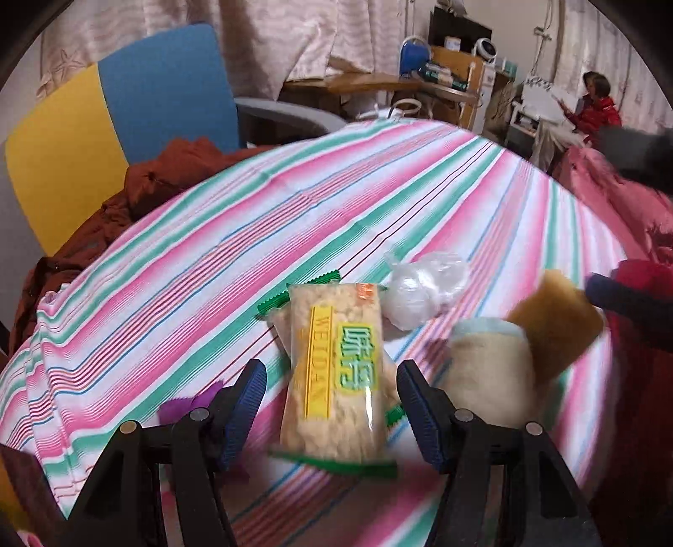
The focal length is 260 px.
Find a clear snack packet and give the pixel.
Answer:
(332, 374)

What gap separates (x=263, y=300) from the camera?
7.35 inches

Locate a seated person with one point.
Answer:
[597,105]

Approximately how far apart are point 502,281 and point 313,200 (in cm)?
20.0

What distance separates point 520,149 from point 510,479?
2.662 metres

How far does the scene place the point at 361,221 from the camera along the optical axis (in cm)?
23.6

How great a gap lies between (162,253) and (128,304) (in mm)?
62

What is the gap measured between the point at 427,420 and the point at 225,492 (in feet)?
0.412

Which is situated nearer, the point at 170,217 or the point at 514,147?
the point at 170,217

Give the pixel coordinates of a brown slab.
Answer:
[555,319]

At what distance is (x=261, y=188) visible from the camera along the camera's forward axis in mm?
265

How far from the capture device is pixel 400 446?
128mm

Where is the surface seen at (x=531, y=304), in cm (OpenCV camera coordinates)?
(13.2, 0.7, 13.2)

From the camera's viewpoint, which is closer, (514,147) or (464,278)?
(464,278)

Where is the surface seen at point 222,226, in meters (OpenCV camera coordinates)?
(-0.106, -0.066, 0.233)

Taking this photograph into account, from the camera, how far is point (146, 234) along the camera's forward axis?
0.233 m

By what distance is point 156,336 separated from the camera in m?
0.168

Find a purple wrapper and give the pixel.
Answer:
(189, 408)

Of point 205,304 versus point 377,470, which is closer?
point 377,470

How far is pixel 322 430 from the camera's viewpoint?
105mm

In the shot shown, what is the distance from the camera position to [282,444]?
0.107 metres

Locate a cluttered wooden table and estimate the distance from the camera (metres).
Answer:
(378,84), 0.645 metres

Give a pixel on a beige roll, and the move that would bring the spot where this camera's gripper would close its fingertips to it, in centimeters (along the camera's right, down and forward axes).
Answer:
(488,378), offset (8.2, 0.9, -2.0)
